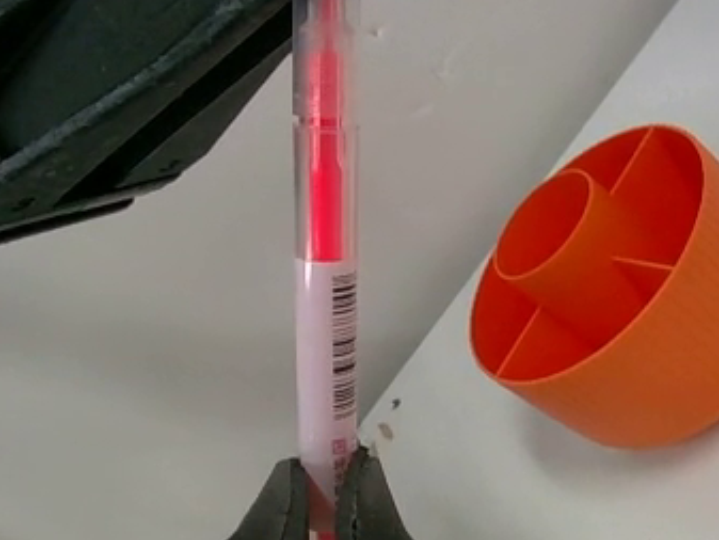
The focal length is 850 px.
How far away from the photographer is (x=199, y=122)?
162 mm

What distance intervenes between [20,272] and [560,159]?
16.95 inches

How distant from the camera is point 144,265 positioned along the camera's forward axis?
0.68m

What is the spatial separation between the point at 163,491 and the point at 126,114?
2.137 ft

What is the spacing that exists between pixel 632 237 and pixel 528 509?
0.18m

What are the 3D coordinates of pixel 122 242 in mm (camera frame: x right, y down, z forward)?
(-185, -21, 665)

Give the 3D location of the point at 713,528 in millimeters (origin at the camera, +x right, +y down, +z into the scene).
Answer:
(162, 117, 371)

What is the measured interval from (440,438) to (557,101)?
30.2 cm

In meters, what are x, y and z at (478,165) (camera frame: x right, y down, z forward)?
(0.099, -0.085, 0.712)

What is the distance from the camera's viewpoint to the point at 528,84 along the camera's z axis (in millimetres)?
702

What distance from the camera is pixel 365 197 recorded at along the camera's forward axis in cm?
69.9

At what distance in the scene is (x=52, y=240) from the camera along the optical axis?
65.1 cm

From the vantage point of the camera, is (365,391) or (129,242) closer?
(129,242)

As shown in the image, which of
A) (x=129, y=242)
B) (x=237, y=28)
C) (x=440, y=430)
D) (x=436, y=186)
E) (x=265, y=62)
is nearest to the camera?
(x=237, y=28)

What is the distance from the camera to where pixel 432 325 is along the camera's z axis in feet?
2.44

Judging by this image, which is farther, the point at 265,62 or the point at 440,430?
the point at 440,430

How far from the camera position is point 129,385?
699 millimetres

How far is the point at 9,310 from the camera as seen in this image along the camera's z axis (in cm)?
65.9

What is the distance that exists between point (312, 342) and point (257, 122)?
0.54m

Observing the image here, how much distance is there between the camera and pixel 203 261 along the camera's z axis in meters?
0.68

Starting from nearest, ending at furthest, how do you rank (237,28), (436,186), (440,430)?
(237,28) < (440,430) < (436,186)

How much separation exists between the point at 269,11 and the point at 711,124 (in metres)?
0.49

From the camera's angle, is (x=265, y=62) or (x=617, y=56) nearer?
(x=265, y=62)
